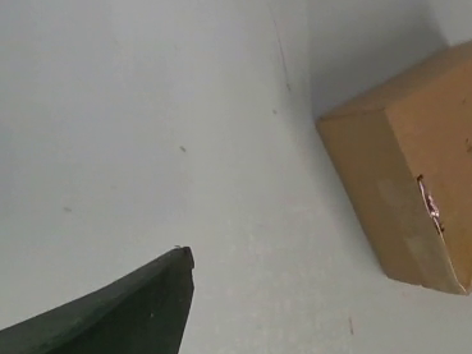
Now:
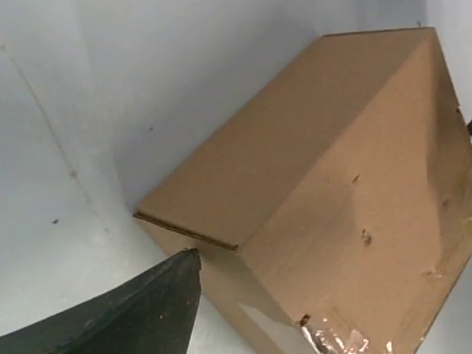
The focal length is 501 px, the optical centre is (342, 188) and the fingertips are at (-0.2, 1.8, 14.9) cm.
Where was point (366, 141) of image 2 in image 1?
[471, 78]
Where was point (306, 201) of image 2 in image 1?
[428, 97]
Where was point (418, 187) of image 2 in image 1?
out of view
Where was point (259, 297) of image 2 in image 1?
[391, 157]
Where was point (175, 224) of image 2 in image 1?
[342, 114]
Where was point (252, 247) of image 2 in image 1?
[392, 108]
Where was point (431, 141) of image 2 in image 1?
out of view
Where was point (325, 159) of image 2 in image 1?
[444, 77]
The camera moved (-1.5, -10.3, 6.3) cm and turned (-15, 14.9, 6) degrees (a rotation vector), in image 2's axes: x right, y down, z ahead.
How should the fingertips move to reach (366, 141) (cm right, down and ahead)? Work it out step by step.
In image 1: (471, 78)
Lens distortion: small
Corrected for the turn = (471, 78) rotated by (15, -14.9, -6) degrees = (323, -73)
Shift in y = -73 − 141 = -214 px
Pixels from centre = -73 − 188 = -261 px
Depth = (focal length × move down − pixels from centre × move ahead) / shift = (501 × (-10.3) − (-261) × 6.3) / (-214) = (-5160.3 − (-1644.3)) / (-214) = -3516 / (-214) = 16.4 cm
Right of the camera = (x − centre x) × depth / focal length = (366 − 342) × 16.4 / 501 = 0.8 cm
Down from the camera = (y − centre y) × depth / focal length = (141 − 188) × 16.4 / 501 = -1.5 cm
Offset = (right, down, depth) − fingertips = (0.8, -1.5, 16.4) − (-0.2, 1.8, 14.9) = (1.0, -3.3, 1.5) cm
Would closing now pinch that exact spot? no
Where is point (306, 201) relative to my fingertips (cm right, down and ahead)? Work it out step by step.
In image 1: (428, 97)
Lens distortion: small
Corrected for the turn = (428, 97) rotated by (15, -14.9, -6) degrees = (280, -50)
Shift in y = -50 − 201 = -251 px
Pixels from centre = -50 − 188 = -238 px
Depth = (focal length × move down − pixels from centre × move ahead) / shift = (501 × (-10.3) − (-238) × 6.3) / (-251) = (-5160.3 − (-1499.4)) / (-251) = -3660.9 / (-251) = 14.6 cm
Right of the camera = (x − centre x) × depth / focal length = (306 − 342) × 14.6 / 501 = -1.0 cm
Down from the camera = (y − centre y) × depth / focal length = (201 − 188) × 14.6 / 501 = 0.4 cm
Offset = (right, down, depth) − fingertips = (-1.0, 0.4, 14.6) − (-0.2, 1.8, 14.9) = (-0.8, -1.4, -0.3) cm
Would closing now pinch that exact spot? maybe
